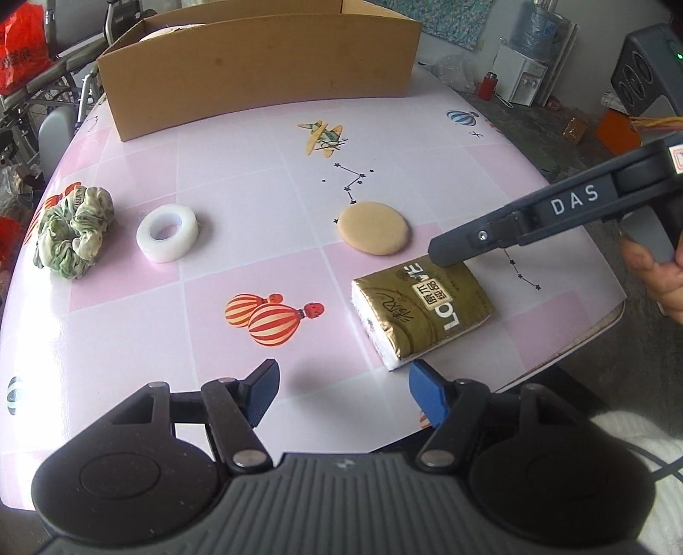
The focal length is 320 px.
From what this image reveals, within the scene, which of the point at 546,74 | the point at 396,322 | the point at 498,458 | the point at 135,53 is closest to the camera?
the point at 498,458

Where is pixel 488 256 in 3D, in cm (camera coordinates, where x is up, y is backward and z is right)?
(2.5, -23.6, 11.7)

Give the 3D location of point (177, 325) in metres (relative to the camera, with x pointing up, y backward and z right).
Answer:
(-0.023, -0.182, -0.104)

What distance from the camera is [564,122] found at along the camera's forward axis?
1673 mm

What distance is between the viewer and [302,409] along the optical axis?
0.541 ft

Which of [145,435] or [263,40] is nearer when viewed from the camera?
[145,435]

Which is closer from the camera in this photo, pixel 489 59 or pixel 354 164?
pixel 354 164

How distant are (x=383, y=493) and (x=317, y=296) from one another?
15.8cm

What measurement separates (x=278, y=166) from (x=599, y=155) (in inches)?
92.16

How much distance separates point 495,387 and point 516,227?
0.10 m

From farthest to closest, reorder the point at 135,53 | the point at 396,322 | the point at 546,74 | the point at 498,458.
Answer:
the point at 546,74 → the point at 135,53 → the point at 396,322 → the point at 498,458

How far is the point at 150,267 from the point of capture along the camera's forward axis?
7.93 inches

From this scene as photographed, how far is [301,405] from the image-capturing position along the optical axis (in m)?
0.17

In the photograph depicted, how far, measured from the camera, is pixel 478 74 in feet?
5.33

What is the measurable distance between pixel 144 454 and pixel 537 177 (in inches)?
16.22

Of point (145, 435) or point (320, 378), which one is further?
point (320, 378)

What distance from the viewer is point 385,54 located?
30.9 centimetres

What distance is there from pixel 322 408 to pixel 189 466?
0.12 meters

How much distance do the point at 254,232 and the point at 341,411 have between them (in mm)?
138

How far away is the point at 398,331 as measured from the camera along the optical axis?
16.3 centimetres

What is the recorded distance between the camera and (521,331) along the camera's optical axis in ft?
0.67

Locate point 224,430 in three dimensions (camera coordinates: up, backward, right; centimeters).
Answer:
(-3.3, -6.6, -2.8)

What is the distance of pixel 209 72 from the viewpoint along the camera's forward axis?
0.857 ft
